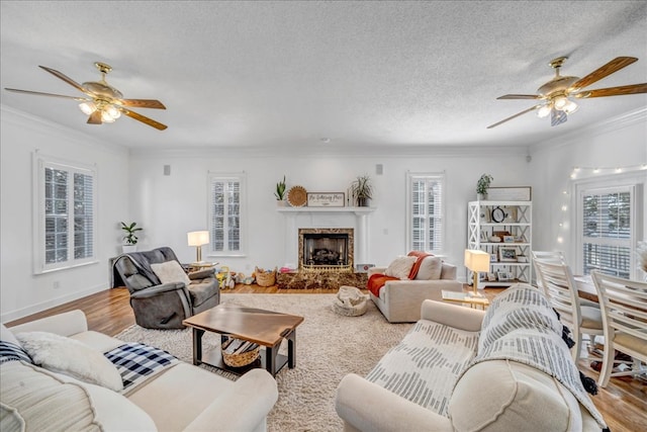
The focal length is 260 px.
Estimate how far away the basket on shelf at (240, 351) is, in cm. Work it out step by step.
Edge pixels: (221, 353), (259, 353)
True span: about 31.6 cm
Span in the image = 259 - 221 = 38 px
Depth = focal length * true span / span in the image = 260 * 31.6 / 38 = 216.2 cm
